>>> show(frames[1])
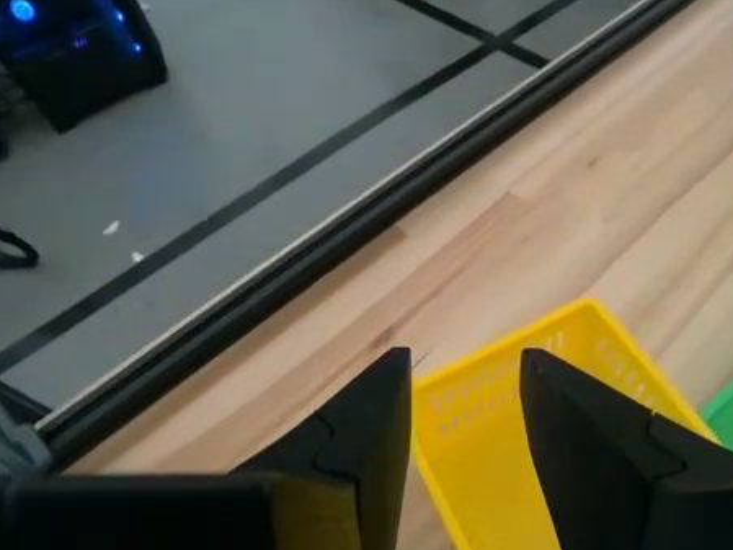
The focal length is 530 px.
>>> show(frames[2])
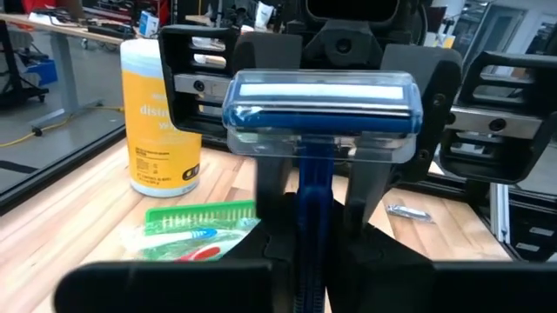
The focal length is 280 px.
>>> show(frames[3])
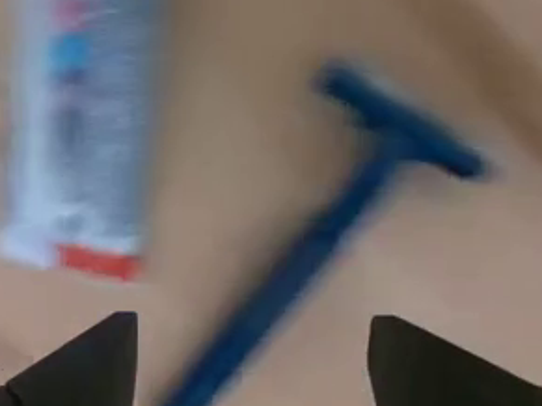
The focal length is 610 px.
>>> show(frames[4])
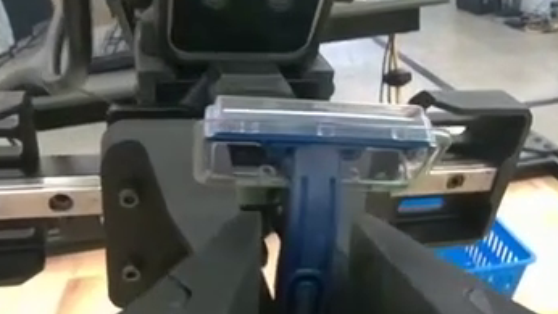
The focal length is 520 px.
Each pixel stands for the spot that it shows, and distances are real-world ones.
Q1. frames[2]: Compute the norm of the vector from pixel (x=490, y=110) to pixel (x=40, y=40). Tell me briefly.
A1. It's about 143.1 inches.

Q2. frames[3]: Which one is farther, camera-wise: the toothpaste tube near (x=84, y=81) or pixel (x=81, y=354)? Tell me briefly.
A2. The toothpaste tube near (x=84, y=81) is more distant.

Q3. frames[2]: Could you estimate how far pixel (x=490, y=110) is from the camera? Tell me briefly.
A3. It's 5.1 inches away.

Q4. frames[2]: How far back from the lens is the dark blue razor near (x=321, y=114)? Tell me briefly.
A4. The depth is 2.3 inches.

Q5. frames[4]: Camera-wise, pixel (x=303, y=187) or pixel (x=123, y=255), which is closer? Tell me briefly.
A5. That would be pixel (x=303, y=187).

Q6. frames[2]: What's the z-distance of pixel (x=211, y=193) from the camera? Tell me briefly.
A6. 18.2 inches.

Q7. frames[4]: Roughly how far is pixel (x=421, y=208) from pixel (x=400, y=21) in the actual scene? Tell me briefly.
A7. Somewhere around 30.7 inches.

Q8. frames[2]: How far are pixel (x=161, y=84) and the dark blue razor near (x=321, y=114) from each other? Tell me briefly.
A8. It's about 13.4 inches.

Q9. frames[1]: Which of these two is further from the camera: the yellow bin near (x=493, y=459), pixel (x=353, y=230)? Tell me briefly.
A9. That's pixel (x=353, y=230).

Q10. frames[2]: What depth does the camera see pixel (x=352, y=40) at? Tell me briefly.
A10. Roughly 5.3 inches from the viewpoint.

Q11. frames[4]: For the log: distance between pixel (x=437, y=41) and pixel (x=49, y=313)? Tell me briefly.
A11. Close to 166.0 inches.

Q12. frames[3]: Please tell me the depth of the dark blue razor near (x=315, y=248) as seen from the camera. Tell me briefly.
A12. Looks like 5.4 inches.

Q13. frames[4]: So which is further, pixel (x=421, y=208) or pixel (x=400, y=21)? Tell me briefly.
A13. Pixel (x=400, y=21) lies farther out.

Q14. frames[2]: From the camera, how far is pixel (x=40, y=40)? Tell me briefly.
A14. Estimated at 104.2 inches.

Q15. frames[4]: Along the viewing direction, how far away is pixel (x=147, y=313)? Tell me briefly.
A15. I'd estimate 2.5 inches.

